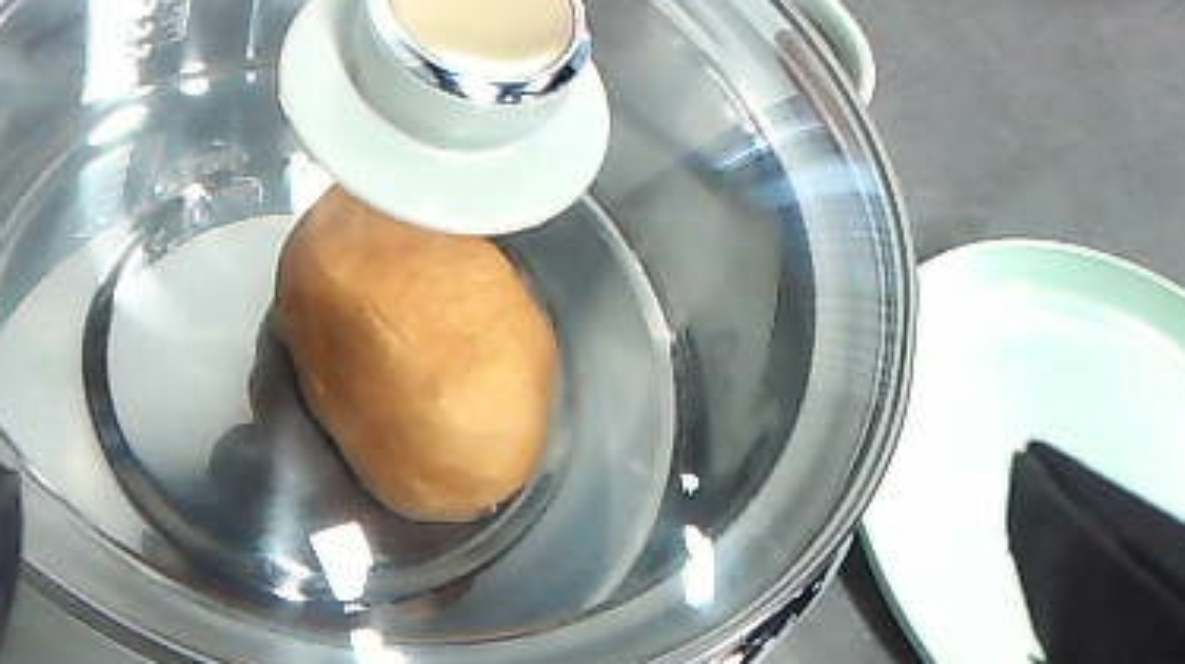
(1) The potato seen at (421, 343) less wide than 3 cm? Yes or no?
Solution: No.
